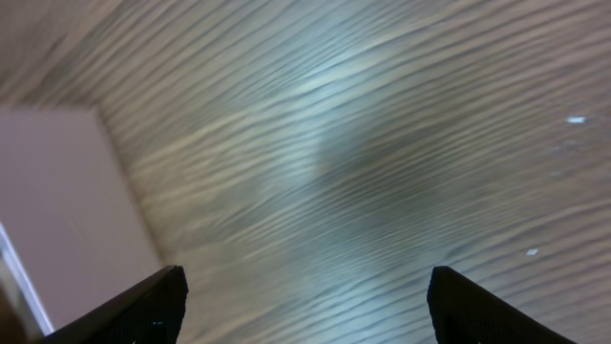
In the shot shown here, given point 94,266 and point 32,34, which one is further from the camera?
point 32,34

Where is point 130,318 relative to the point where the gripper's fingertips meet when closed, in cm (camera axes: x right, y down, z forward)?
(-3.8, -0.2, -2.8)

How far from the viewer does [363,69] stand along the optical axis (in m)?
0.222

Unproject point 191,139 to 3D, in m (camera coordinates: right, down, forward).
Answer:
(-0.091, -0.025, 0.253)

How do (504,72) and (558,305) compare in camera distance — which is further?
(558,305)

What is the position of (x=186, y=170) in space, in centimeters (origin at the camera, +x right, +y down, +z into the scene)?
(-9.7, 0.0, 25.9)

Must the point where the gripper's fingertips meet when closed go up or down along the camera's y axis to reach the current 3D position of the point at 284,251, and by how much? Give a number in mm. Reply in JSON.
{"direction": "down", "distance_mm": 33}

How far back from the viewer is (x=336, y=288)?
0.258 metres

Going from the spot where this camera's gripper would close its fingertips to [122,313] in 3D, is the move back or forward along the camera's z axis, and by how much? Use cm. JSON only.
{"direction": "back", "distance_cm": 3.0}

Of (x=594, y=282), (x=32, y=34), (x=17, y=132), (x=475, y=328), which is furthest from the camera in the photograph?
(x=32, y=34)

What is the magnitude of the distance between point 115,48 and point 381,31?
0.684 feet

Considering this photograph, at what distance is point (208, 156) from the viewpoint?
9.96 inches

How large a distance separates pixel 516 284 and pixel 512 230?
0.044 meters

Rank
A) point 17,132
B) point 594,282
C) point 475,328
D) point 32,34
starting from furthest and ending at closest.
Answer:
point 32,34
point 594,282
point 17,132
point 475,328

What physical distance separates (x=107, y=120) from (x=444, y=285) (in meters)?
0.280

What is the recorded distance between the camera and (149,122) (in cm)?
25.6

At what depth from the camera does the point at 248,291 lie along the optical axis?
0.890 feet

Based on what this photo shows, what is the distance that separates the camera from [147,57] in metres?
0.245

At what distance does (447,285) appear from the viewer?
82 millimetres

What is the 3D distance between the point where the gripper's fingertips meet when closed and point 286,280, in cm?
17.9

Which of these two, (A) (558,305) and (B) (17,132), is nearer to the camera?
(B) (17,132)

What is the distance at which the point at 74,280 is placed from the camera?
198mm

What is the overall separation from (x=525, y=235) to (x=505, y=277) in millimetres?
36

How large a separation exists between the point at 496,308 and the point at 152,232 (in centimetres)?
27.5

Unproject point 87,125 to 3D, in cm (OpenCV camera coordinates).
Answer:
(-17.3, -3.6, 24.7)

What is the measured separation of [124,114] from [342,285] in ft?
0.758

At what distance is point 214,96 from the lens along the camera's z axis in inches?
9.56
